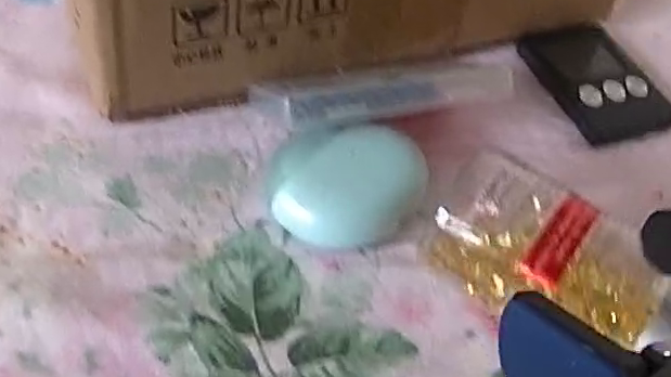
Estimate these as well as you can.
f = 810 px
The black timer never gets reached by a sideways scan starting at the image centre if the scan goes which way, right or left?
left
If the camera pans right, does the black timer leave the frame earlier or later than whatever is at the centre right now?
later
